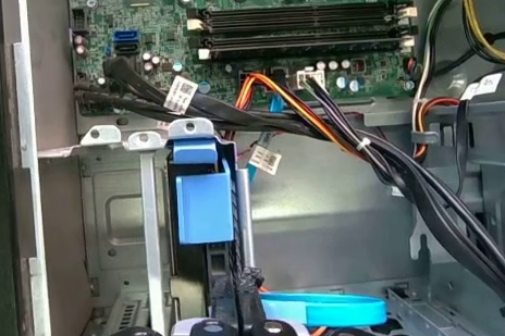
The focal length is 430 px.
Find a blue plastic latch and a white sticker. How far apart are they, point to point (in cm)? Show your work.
Blue plastic latch: at (204, 196), depth ≈ 16.5 cm
White sticker: at (182, 89), depth ≈ 23.3 cm
Gap across the image ≈ 4.9 cm
Depth gap = 23.3 − 16.5 = 6.8 cm
Straight-line distance = √(gap across the image² + depth gap²) = √(4.9² + 6.8²) = 8.4 cm
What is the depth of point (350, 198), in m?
0.33
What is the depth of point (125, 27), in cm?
30.1
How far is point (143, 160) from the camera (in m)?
0.17
